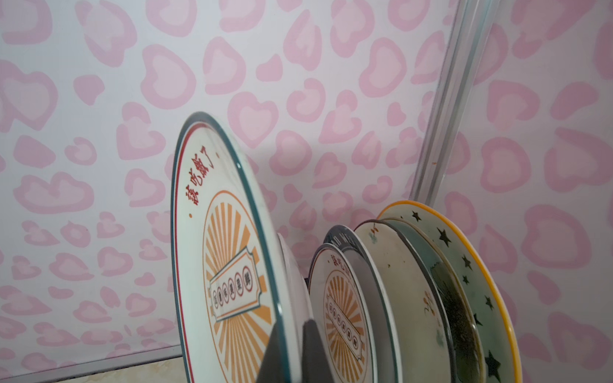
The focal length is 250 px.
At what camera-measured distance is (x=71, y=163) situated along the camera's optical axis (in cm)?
33.3

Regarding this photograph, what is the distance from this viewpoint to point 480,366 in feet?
0.636

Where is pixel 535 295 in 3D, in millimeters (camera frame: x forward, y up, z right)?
(326, -123, 287)

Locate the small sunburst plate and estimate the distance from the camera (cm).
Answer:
(346,318), 26.8 cm

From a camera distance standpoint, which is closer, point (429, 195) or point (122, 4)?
point (122, 4)

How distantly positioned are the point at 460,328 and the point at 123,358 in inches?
25.59

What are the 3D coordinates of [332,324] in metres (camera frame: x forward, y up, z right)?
(0.302, -0.153, 0.031)

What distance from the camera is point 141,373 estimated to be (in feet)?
1.568

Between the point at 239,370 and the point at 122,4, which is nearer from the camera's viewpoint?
the point at 239,370

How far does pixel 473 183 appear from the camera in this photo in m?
0.393

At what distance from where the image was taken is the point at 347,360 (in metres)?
0.262

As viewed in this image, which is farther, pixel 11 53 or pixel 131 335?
pixel 131 335

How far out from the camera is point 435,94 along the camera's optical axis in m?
0.404

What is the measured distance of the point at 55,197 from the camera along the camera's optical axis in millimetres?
347

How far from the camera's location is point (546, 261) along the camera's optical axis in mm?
310

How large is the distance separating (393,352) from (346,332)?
9.2 centimetres

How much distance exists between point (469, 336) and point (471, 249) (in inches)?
2.47

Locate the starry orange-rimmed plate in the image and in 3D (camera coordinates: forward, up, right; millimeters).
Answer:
[477, 279], at (213, -69, 141)

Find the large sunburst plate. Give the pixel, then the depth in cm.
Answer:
(224, 264), 16.2 cm

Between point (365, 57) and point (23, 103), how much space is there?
45.0cm
